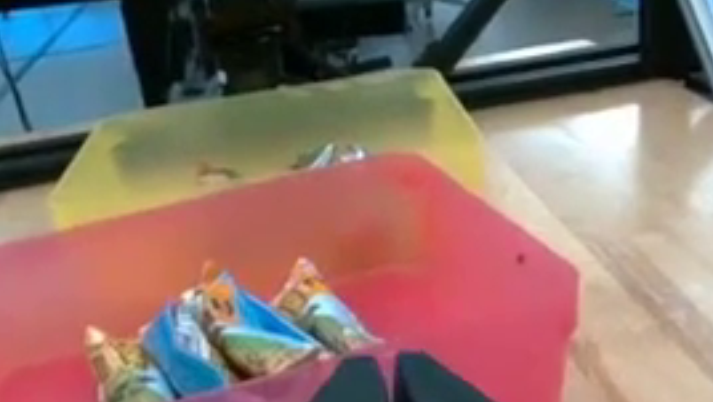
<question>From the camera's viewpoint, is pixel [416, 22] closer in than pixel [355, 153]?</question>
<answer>no</answer>
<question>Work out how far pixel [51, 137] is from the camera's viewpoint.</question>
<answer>Looking through the camera, pixel [51, 137] is about 77.7 cm away.</answer>
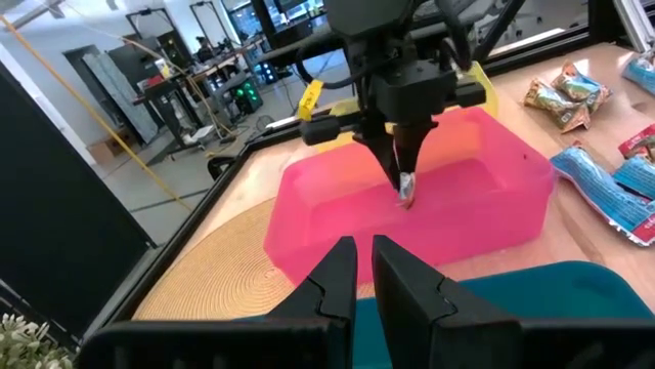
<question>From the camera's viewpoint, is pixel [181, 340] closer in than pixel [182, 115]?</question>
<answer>yes</answer>
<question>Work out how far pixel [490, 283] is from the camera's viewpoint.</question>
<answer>Looking through the camera, pixel [490, 283] is about 20.1 cm away.</answer>
